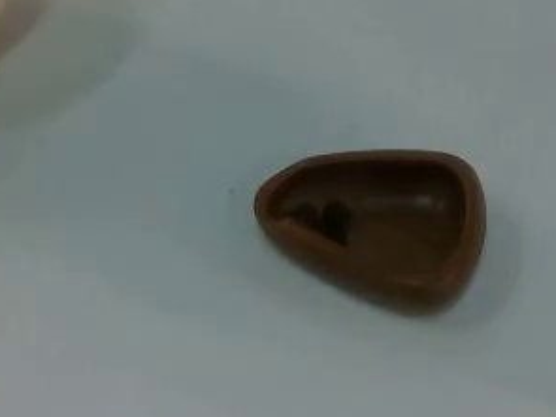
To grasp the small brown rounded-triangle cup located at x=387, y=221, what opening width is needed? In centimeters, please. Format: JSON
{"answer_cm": 8.6}

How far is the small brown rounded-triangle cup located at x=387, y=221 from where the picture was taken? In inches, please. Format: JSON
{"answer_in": 19.0}

